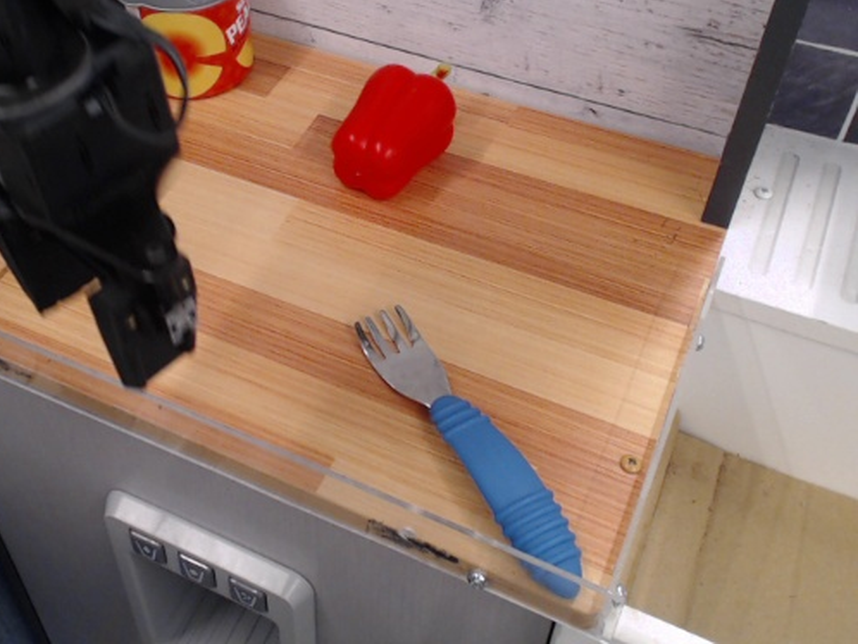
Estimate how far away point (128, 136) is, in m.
0.30
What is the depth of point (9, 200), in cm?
33.4
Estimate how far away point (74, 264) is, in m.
0.36
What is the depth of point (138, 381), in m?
0.32
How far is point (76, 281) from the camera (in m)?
0.37
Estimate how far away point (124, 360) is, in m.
0.32
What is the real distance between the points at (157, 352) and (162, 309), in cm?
3.8
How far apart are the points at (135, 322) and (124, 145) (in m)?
0.05
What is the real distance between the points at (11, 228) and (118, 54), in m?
0.08
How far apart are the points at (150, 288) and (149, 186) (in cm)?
3.0
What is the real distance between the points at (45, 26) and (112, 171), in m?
0.05
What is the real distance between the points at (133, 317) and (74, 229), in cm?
3.0
